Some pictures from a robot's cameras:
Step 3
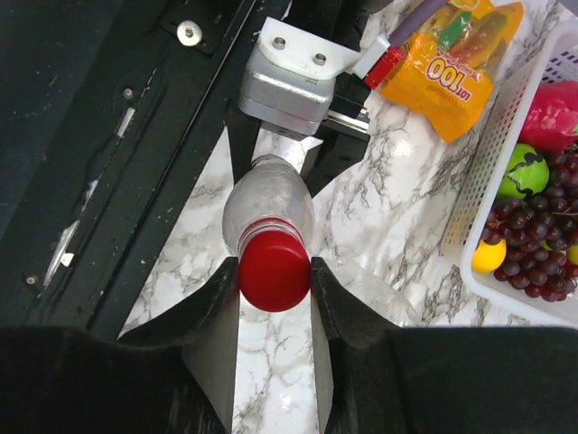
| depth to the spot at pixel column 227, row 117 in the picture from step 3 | 218 millimeters. |
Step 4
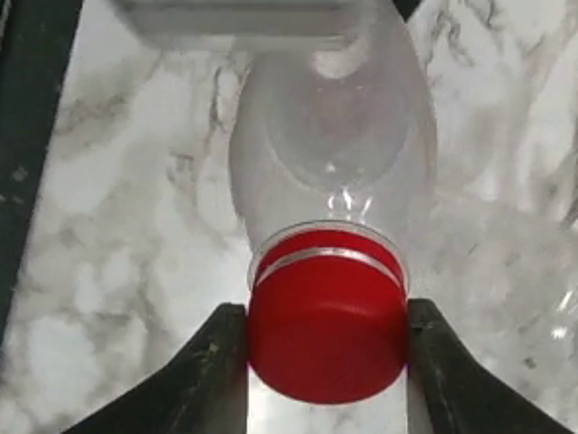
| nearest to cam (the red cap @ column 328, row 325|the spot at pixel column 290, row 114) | The red cap @ column 328, row 325. |
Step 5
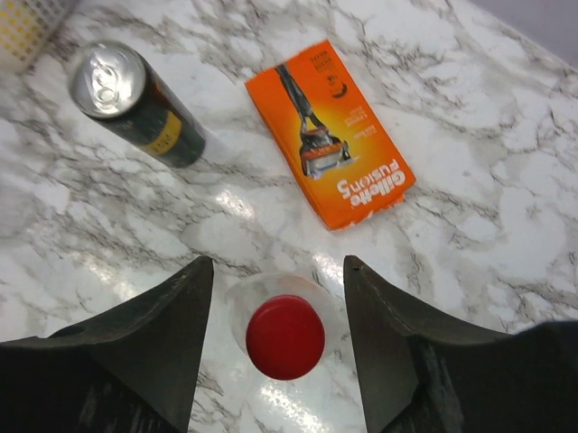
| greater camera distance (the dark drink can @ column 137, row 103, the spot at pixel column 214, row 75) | The spot at pixel column 214, row 75. |
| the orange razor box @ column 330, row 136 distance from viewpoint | 357 millimeters. |
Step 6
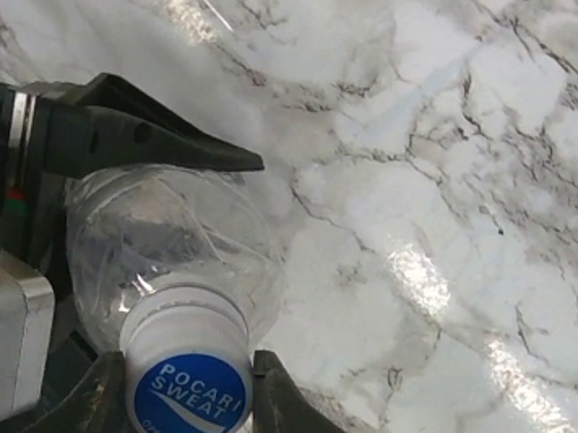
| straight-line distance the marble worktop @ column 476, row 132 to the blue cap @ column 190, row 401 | 215 millimeters. |
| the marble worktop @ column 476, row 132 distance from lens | 305 millimeters. |
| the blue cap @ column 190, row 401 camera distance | 134 millimeters. |
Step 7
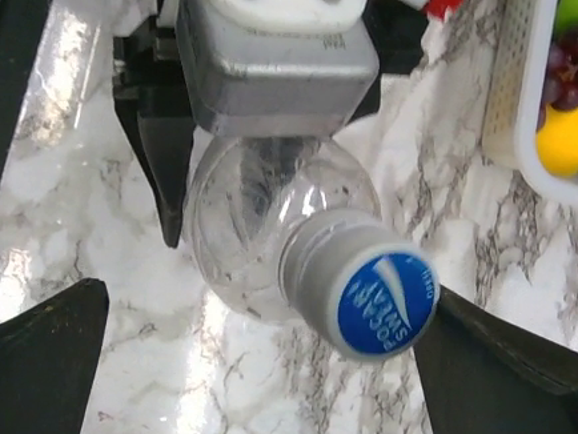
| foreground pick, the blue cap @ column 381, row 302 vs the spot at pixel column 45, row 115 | The blue cap @ column 381, row 302. |
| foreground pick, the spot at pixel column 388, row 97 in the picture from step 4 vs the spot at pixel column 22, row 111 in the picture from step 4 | The spot at pixel column 388, row 97 in the picture from step 4. |
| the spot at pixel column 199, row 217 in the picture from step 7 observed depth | 168 millimeters. |
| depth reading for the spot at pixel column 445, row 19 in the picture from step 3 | 419 millimeters. |
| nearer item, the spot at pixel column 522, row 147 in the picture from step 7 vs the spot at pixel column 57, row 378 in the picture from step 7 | The spot at pixel column 57, row 378 in the picture from step 7. |
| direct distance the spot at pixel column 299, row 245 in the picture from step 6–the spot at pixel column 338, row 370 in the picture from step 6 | 74 millimeters. |
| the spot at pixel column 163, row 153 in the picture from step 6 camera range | 232 millimeters. |
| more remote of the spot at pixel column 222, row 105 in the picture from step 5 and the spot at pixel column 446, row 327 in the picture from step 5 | The spot at pixel column 222, row 105 in the picture from step 5. |
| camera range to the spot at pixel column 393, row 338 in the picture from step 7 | 118 millimeters. |
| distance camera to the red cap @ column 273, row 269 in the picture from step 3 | 143 millimeters. |
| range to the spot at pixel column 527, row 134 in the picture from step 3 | 454 millimeters. |
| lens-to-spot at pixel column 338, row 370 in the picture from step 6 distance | 354 millimeters. |
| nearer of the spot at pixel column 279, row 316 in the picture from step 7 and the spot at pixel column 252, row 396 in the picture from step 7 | The spot at pixel column 279, row 316 in the picture from step 7. |
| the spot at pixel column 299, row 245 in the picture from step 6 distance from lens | 343 millimeters. |
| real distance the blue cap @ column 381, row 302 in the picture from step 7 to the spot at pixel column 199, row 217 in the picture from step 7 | 75 millimeters. |
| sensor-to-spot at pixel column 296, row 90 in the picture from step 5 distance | 363 millimeters. |
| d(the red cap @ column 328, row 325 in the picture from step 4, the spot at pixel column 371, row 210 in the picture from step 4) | 33 millimeters. |
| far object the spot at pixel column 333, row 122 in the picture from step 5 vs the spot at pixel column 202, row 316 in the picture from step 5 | The spot at pixel column 333, row 122 in the picture from step 5. |
